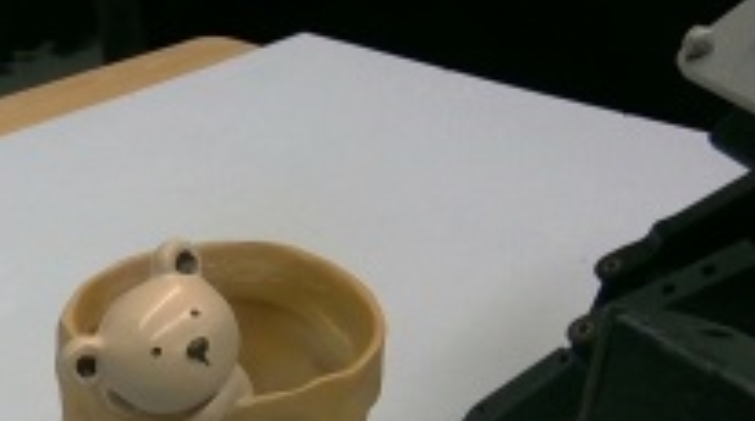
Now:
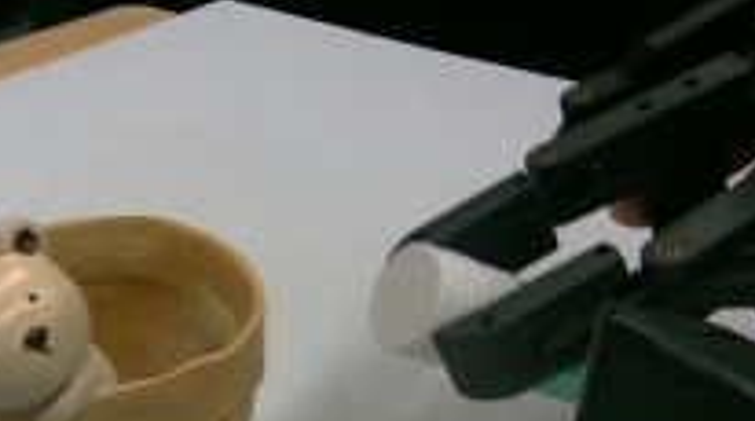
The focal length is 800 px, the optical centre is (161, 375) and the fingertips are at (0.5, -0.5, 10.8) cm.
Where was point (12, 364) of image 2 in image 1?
[173, 372]
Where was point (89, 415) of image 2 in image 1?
out of view
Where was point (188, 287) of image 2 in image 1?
[305, 309]
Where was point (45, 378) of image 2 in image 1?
[198, 387]
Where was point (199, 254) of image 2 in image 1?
[319, 279]
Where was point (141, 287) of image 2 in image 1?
[255, 307]
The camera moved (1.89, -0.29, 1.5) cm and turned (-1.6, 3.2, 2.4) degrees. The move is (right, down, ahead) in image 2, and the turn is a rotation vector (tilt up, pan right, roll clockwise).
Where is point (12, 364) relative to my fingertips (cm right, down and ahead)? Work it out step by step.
In image 1: (173, 372)
Lens distortion: small
Corrected for the turn = (173, 372) rotated by (1.6, -3.2, -2.4) degrees = (128, 350)
Shift in x = 128 − 12 = 116 px
Pixels from centre = 128 − 161 = -33 px
Depth = (focal length × move right − pixels from centre × move ahead) / shift = (800 × 1.89 − (-33) × 1.5) / 116 = (1512 − (-49.5)) / 116 = 1561.5 / 116 = 13.5 cm
Right of the camera = (x − centre x) × depth / focal length = (12 − 161) × 13.5 / 800 = -2.5 cm
Down from the camera = (y − centre y) × depth / focal length = (364 − 375) × 13.5 / 800 = -0.2 cm
From the fingertips = (right, down, depth) − fingertips = (-2.5, -0.2, 13.5) − (0.5, -0.5, 10.8) = (-3.0, 0.3, 2.7) cm
Between the fingers? no
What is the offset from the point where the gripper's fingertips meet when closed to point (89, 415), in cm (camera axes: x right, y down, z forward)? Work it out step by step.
In image 1: out of view, so can't triangulate
Depth by eye ≈ 15.3 cm
Right of the camera = (x − centre x) × depth / focal length = (89 − 161) × 15.3 / 800 = -1.4 cm
Down from the camera = (y − centre y) × depth / focal length = (415 − 375) × 15.3 / 800 = 0.8 cm
From the fingertips = (right, down, depth) − fingertips = (-1.4, 0.8, 15.3) − (0.5, -0.5, 10.8) = (-1.9, 1.3, 4.5) cm
Between the fingers? no
